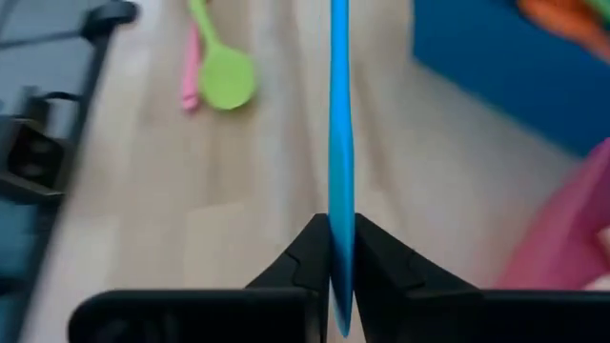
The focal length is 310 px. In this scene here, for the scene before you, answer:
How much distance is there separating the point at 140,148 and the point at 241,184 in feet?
0.306

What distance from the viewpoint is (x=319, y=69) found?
0.843 ft

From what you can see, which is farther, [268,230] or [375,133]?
[375,133]

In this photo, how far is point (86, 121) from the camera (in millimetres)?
263

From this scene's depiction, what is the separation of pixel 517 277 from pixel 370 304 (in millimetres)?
134

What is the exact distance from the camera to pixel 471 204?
0.192m

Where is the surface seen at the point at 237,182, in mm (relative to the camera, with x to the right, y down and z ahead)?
(-49, 7, 218)

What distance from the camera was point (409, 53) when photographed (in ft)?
0.831

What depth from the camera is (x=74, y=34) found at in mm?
328

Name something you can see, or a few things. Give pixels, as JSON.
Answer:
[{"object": "slim spatula", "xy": [340, 124]}]

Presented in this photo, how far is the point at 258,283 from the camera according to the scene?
0.197ft

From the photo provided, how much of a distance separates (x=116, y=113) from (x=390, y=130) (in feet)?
0.748

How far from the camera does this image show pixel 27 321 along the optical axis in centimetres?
19.2

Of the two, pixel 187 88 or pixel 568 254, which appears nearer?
pixel 568 254

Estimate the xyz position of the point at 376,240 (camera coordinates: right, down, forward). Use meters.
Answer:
(0.019, 0.018, 0.082)

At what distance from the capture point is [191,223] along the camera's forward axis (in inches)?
8.18

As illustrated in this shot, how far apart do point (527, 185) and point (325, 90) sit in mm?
154

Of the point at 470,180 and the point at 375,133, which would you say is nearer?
the point at 470,180
